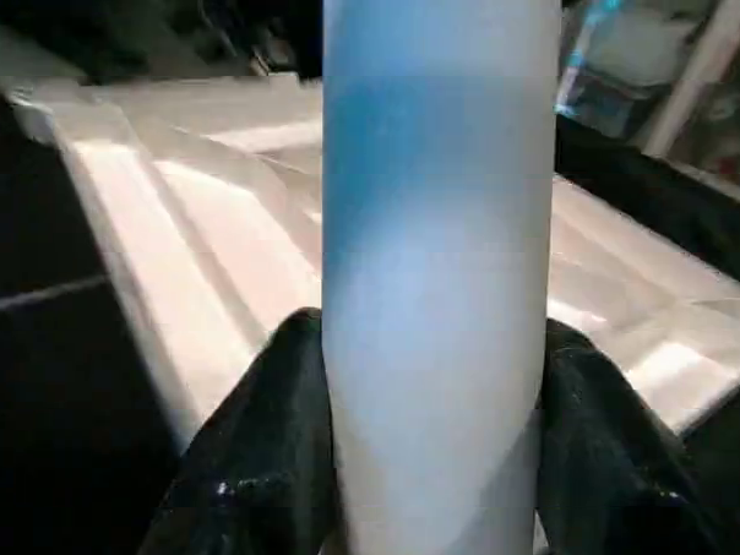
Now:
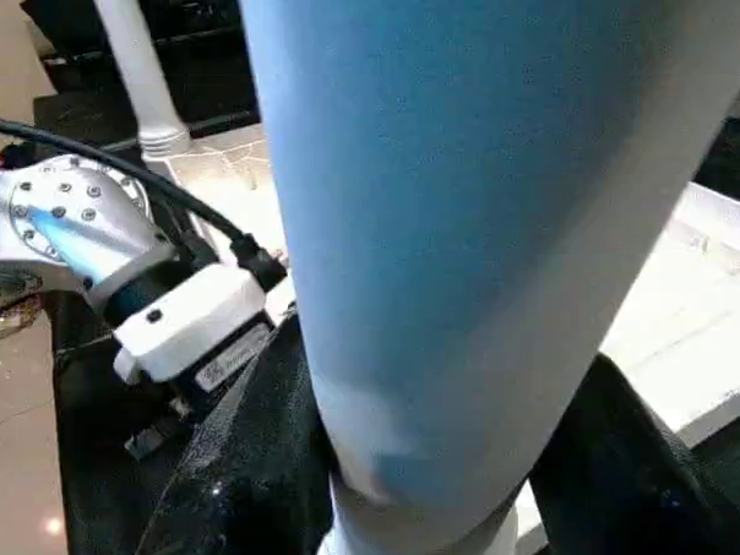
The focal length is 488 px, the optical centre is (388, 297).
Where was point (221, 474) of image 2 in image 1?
on the gripper
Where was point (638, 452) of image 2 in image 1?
on the gripper
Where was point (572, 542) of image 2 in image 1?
on the gripper
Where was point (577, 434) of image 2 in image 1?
on the gripper
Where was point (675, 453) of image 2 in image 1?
on the gripper
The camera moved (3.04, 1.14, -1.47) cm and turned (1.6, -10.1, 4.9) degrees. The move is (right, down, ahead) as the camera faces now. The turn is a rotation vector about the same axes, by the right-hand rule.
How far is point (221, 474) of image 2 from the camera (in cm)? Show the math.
Same point in image 1: it moves with the camera, so can't triangulate
Depth by eye ≈ 6.1 cm
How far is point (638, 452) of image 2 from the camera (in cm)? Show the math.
Same point in image 1: it moves with the camera, so can't triangulate
Depth by eye ≈ 6.8 cm
